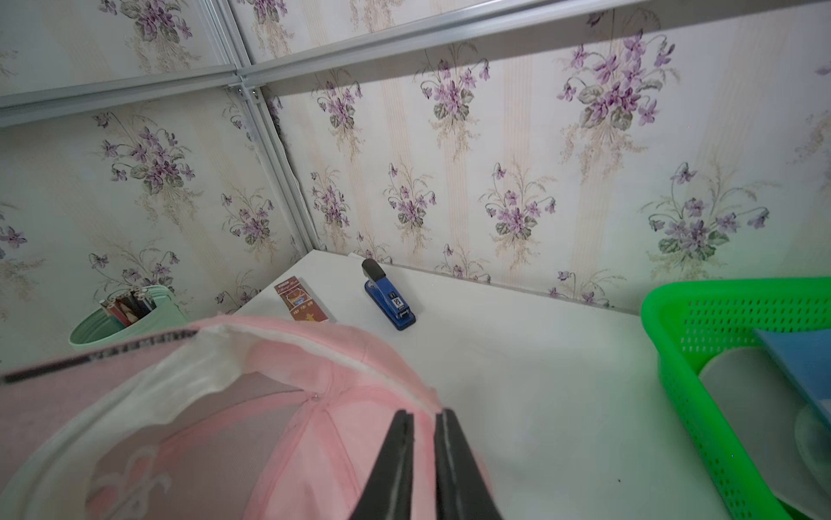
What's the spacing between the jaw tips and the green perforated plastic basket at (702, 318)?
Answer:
0.414m
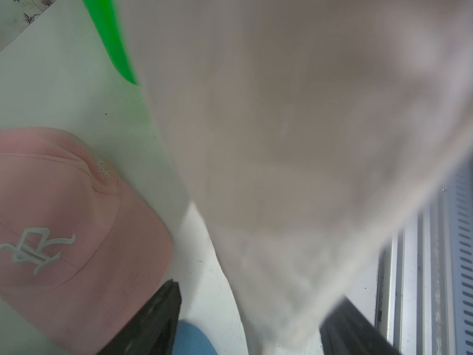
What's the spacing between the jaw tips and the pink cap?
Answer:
0.211m
